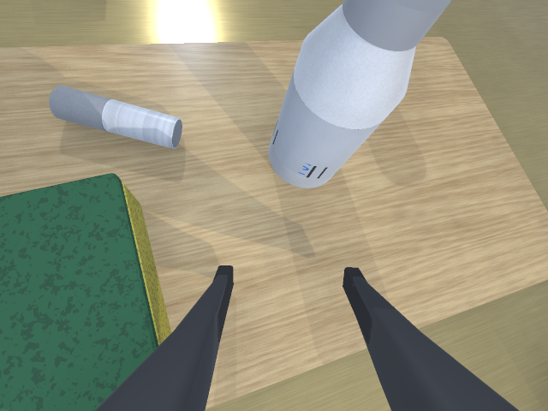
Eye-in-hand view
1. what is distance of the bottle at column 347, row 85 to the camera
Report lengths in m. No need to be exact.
0.10 m
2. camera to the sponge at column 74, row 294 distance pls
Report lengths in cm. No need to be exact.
10 cm
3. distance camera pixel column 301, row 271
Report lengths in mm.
153 mm
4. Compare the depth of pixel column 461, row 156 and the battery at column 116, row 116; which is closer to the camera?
the battery at column 116, row 116
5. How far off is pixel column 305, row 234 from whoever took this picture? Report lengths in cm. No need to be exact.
16 cm
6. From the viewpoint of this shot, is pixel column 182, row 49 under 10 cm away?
no
